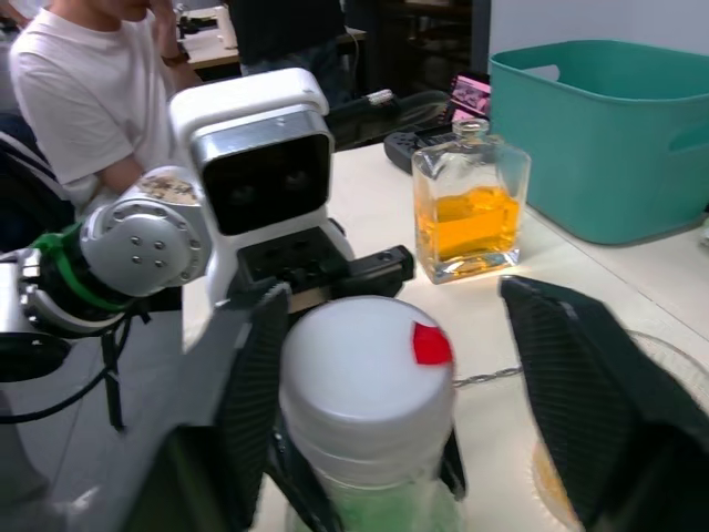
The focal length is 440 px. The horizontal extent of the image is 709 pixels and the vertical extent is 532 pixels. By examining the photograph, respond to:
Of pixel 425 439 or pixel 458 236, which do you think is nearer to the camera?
pixel 425 439

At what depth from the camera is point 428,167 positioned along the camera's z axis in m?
0.37

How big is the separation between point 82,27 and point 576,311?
105.3 centimetres

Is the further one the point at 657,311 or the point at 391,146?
the point at 391,146

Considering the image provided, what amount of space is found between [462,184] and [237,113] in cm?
27.3

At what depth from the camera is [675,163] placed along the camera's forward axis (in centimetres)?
37.4

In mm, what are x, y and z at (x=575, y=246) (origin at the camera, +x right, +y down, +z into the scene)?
(226, -16, 442)

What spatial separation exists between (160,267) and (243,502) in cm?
19.6

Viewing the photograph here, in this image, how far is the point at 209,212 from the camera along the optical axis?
0.13 meters

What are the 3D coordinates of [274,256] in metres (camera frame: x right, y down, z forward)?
(-0.028, -0.002, 0.155)

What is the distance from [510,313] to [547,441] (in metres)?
0.03

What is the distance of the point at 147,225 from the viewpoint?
22.7 cm

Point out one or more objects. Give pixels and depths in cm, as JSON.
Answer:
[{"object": "white cap", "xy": [367, 382], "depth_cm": 9.1}, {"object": "person", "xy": [76, 89], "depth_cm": 82.0}]

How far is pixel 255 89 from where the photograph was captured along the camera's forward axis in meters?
0.13

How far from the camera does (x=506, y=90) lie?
1.587 feet

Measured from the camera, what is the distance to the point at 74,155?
2.779ft

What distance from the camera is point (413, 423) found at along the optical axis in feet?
0.29

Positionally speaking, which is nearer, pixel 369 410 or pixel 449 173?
pixel 369 410
